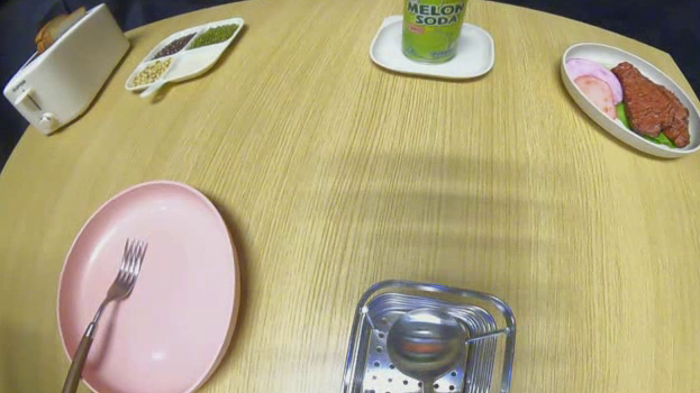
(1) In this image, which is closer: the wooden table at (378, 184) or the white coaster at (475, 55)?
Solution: the wooden table
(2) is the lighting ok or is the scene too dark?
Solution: The lighting is fine, the tabletop is bright enough to see everything clearly.
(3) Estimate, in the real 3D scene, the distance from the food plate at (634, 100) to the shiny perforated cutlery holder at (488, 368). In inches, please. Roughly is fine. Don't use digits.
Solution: fourteen inches
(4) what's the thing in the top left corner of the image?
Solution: It's a white toaster with bread sticking out of it.
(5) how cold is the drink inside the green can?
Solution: Can't tell from a photo.
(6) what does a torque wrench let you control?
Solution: How tightly a fastener is turned.
